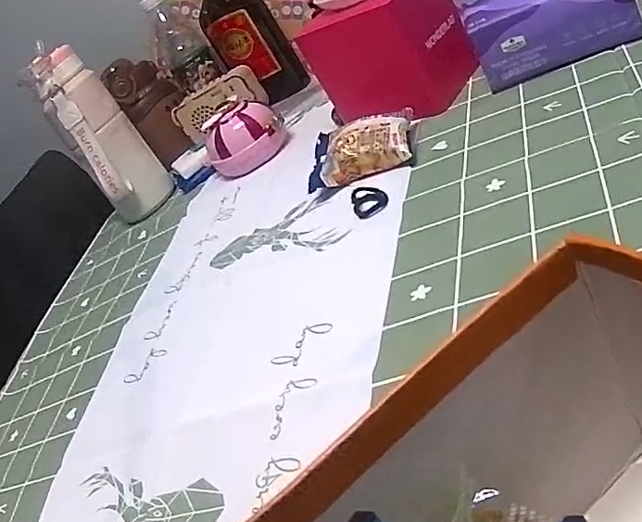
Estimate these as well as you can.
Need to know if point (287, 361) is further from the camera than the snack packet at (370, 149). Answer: Nope.
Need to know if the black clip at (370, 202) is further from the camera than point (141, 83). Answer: Nope.
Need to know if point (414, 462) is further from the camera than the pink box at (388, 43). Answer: Nope.
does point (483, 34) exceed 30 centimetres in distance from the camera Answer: Yep.
